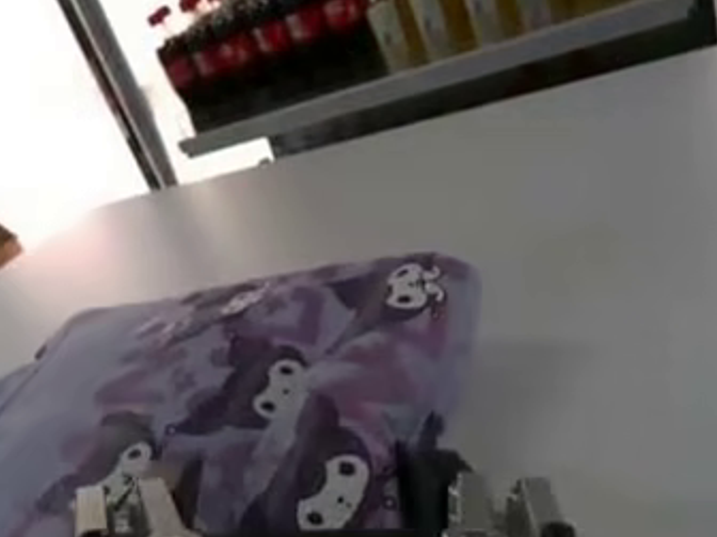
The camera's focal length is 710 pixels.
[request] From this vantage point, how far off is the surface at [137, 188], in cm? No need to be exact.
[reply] 240 cm.
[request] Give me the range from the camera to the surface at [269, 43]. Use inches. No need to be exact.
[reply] 48 in.
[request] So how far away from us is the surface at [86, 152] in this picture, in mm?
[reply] 2414 mm.
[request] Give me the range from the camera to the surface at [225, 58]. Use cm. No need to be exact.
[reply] 127 cm.
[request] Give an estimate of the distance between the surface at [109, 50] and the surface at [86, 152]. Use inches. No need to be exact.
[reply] 16 in.
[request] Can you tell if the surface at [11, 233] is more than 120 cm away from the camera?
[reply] Yep.
